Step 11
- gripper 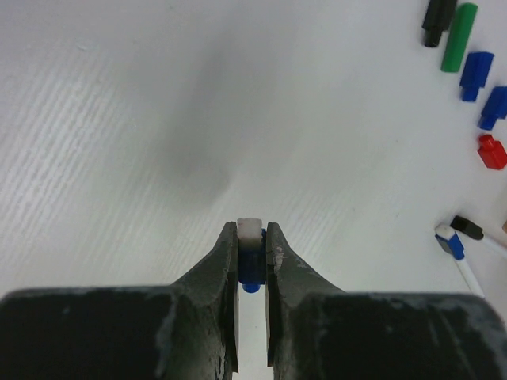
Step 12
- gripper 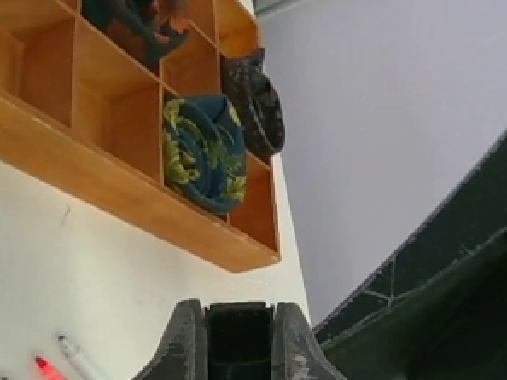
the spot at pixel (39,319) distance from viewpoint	37.3 centimeters
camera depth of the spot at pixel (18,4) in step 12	38.1 centimeters
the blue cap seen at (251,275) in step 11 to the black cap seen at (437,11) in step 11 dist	20.0 centimeters
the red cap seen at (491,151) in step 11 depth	24.3 centimeters
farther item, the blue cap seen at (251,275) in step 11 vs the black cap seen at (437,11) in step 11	the black cap
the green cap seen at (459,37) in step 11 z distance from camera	20.5 centimeters
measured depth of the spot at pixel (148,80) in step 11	15.5 centimeters
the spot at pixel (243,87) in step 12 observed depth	54.8 centimeters
